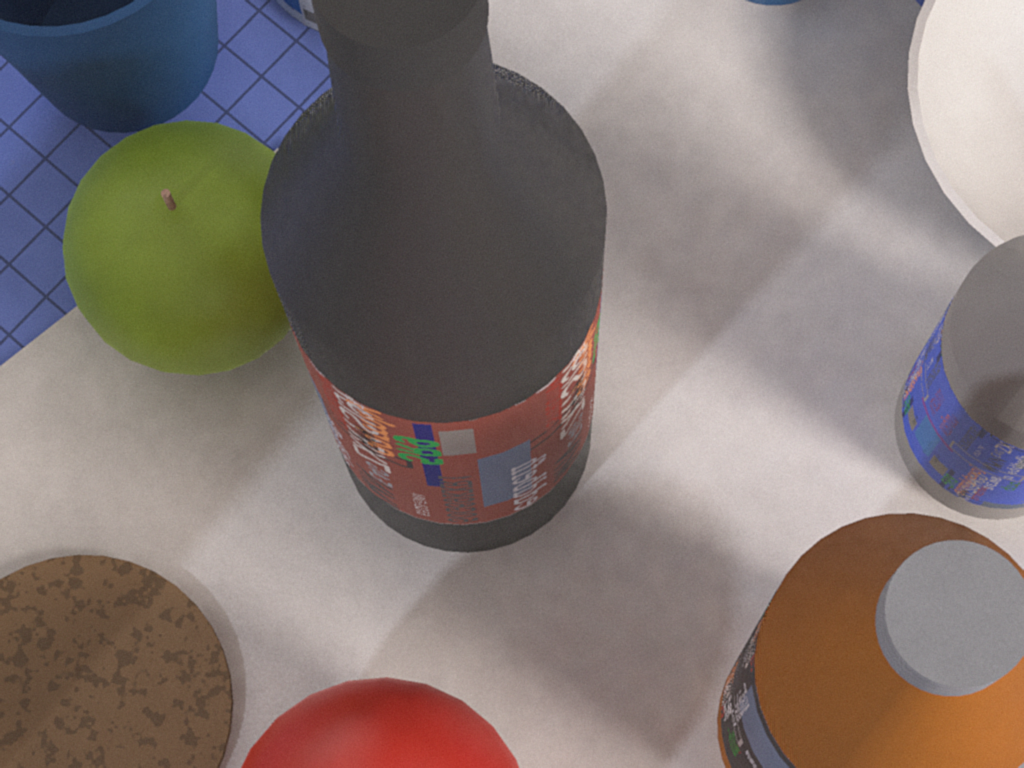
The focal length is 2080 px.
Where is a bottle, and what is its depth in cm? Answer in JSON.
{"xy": [441, 272], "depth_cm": 41.9}
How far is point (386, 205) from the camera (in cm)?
40.6
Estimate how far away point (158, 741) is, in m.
0.606
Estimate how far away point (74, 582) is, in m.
0.619
